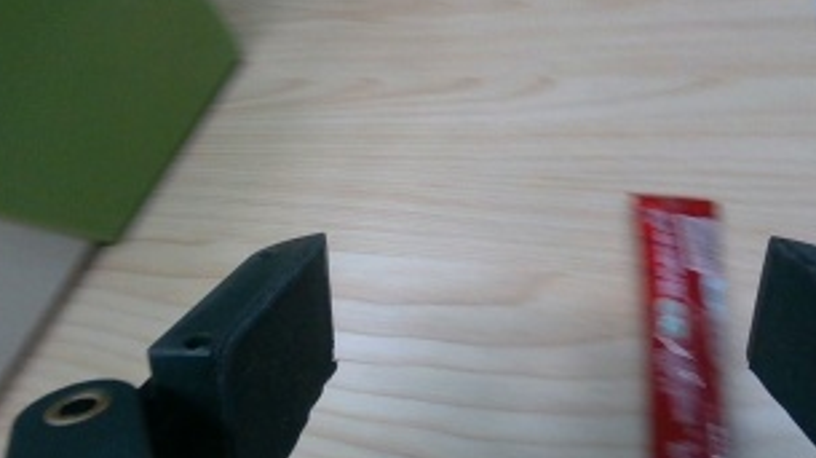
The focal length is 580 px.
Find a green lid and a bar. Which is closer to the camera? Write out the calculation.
Green lid: at (36, 73), depth ≈ 19.4 cm
Bar: at (686, 368), depth ≈ 15.5 cm
Compare the depths: 15.5 < 19.4
Closer to the camera: bar
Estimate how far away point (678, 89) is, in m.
0.227
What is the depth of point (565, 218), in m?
0.200
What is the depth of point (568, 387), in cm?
16.5
